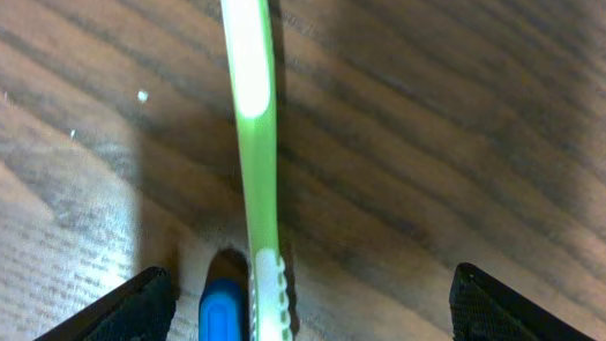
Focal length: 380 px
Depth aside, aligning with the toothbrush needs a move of 1 cm left and 6 cm up.
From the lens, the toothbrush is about 8 cm away.
